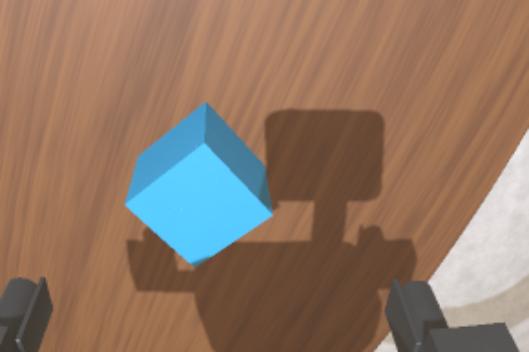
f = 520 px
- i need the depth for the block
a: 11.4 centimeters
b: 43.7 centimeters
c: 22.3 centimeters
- c
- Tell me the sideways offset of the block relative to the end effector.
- 0.9 centimeters to the left.
